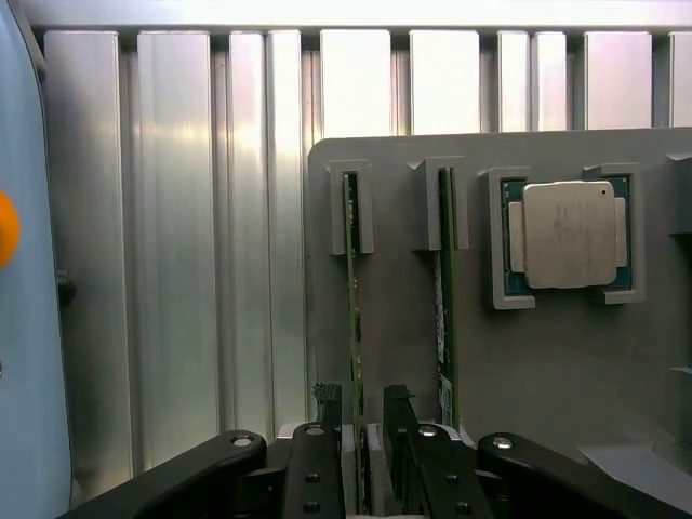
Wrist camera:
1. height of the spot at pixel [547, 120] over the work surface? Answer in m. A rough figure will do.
approx. 0.00 m
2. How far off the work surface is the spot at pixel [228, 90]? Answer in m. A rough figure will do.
approx. 0.00 m
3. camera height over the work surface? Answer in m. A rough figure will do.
approx. 0.19 m
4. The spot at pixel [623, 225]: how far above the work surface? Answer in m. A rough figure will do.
approx. 0.02 m
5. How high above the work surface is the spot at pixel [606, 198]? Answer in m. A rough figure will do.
approx. 0.02 m
